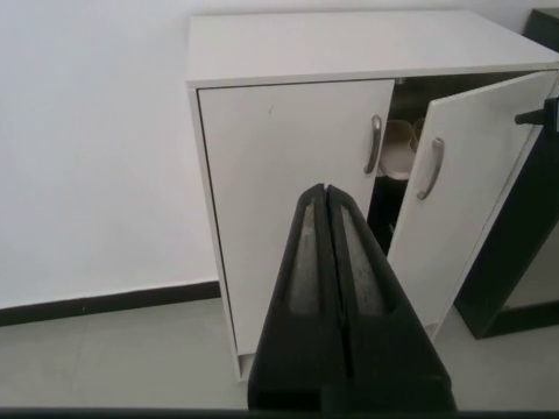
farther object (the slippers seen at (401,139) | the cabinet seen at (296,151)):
The slippers
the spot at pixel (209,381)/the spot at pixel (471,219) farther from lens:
The spot at pixel (209,381)
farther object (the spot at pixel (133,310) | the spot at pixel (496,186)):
The spot at pixel (133,310)
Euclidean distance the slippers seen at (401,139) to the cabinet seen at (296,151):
27 centimetres
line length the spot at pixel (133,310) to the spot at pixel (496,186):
92 centimetres
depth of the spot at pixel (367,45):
51 centimetres
